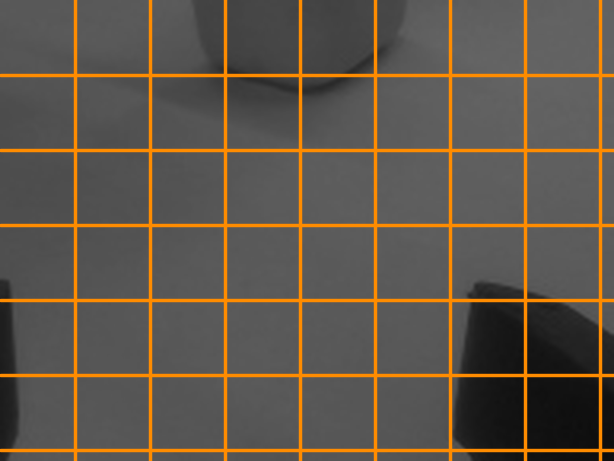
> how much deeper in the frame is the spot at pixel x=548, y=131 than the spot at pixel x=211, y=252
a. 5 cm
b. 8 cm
a
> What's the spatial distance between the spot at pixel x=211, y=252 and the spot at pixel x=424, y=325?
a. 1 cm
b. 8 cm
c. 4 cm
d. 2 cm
b
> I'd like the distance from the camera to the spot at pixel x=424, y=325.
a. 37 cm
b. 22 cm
b
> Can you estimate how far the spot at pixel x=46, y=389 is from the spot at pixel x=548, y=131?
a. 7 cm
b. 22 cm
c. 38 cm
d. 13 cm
b
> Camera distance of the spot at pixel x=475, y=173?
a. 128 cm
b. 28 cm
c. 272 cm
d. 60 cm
b
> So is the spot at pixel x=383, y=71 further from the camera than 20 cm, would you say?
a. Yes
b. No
a
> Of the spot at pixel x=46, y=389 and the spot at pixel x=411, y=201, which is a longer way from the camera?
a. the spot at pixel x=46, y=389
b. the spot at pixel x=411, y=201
b
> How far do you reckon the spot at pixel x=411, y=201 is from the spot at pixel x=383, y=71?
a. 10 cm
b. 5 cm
a
